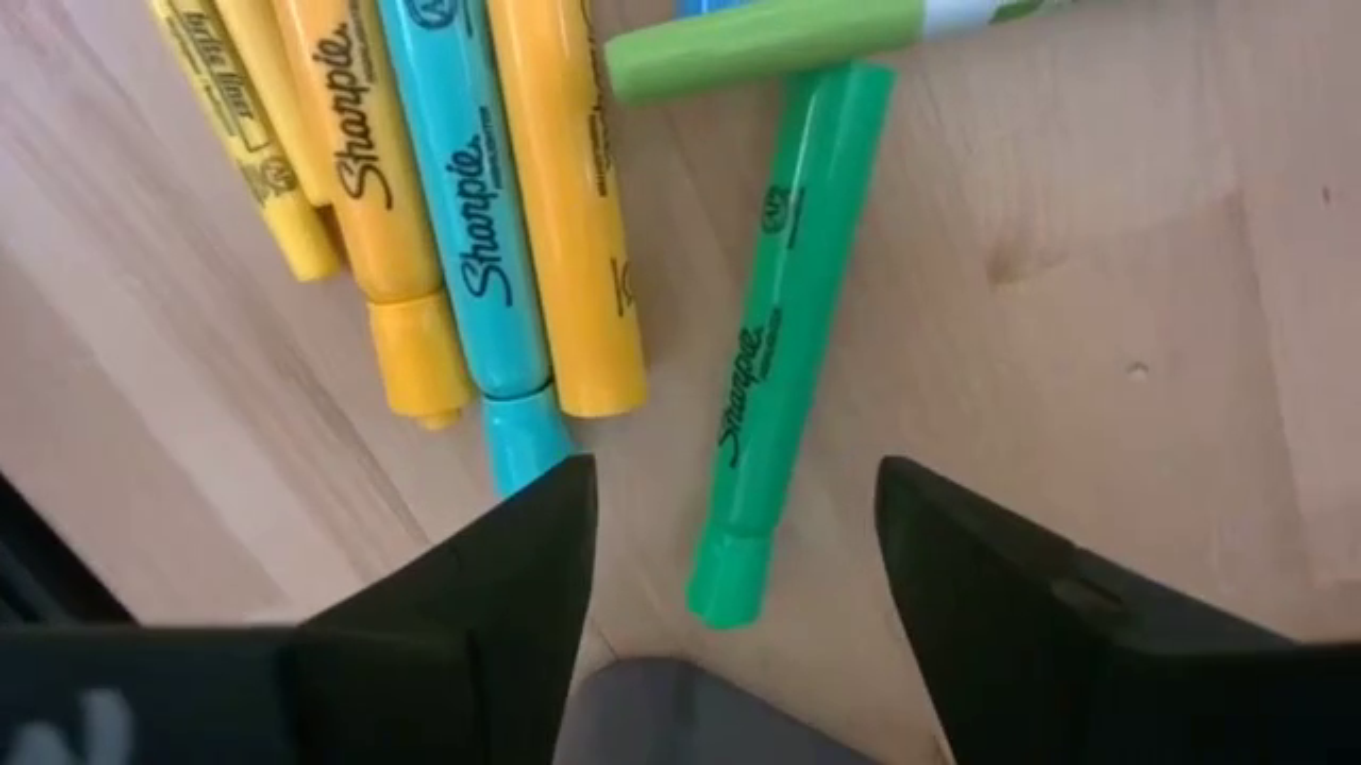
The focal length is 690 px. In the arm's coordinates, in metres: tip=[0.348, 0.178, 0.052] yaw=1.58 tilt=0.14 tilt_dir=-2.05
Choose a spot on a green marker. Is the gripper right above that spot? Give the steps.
Green marker: pixel (777, 343)
Going straight down, the gripper lands at: (749, 431)
Offset right in the picture ≈ 0.004 m
Offset up in the picture ≈ 0.018 m
Picture right, in the arm's axes = (cos(yaw), sin(yaw)) = (cos(1.58), sin(1.58)) = (-0.009, 1.000)
Picture up, in the arm's axes = (-sin(yaw), cos(yaw)) = (-1.000, -0.009)
Move = offset right * picture right + offset up * picture up = 0.004 * (-0.009, 1.000) + 0.018 * (-1.000, -0.009) = (-0.018, 0.004) m
Goal = tip + move = (0.348, 0.178) + (-0.018, 0.004) = (0.330, 0.182) m
Distance to move = sqrt((-0.018)^2 + 0.004^2) = 0.018 m
Lined up (within 0.02 m)? 0.018 < 0.02, so yes
